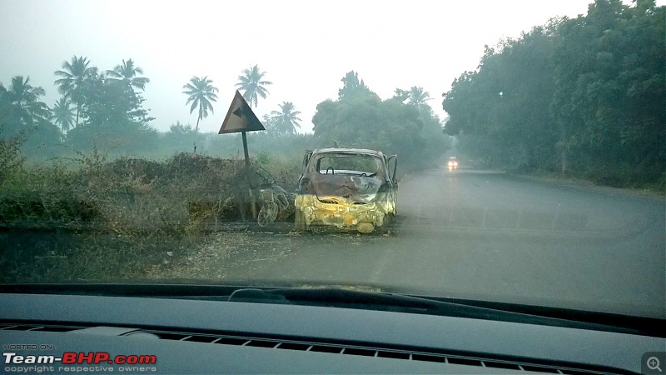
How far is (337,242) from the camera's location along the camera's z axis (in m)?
9.83

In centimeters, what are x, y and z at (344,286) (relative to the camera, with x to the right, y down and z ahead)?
(8, 71, 393)

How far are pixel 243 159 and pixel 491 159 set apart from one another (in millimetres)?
55621

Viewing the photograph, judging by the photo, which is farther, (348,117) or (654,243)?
(348,117)

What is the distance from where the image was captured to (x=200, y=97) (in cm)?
3212

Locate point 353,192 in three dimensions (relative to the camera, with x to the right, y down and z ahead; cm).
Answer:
(38, 8, 1011)

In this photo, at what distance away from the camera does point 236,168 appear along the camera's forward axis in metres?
13.5

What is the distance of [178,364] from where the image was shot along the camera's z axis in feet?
7.92

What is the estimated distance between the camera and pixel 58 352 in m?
2.55

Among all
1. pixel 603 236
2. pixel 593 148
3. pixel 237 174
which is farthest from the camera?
pixel 593 148

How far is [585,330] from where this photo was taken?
3.01 metres

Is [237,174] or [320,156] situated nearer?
[320,156]

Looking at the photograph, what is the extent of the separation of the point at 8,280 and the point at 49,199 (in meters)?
1.70

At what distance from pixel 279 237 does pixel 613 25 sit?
2180 centimetres

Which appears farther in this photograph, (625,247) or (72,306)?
(625,247)

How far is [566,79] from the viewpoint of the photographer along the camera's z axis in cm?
2744

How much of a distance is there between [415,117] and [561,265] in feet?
141

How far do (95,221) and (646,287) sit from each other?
7474 millimetres

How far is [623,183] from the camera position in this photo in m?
24.5

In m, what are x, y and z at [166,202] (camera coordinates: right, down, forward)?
(-2.94, 0.26, 9.59)

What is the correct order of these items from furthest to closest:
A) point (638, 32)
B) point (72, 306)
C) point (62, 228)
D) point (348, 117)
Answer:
point (348, 117) → point (638, 32) → point (62, 228) → point (72, 306)

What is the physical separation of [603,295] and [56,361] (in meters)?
5.29

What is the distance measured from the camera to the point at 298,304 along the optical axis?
11.5 feet
